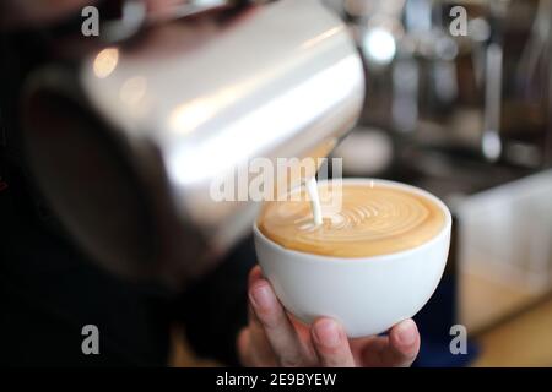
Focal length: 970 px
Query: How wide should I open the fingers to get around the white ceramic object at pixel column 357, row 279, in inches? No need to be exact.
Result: 4 in
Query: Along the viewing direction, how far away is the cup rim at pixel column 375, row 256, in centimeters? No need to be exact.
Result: 53 cm
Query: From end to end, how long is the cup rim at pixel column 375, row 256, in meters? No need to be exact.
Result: 0.11 m
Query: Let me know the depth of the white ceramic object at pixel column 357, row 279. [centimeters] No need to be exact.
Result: 53 cm
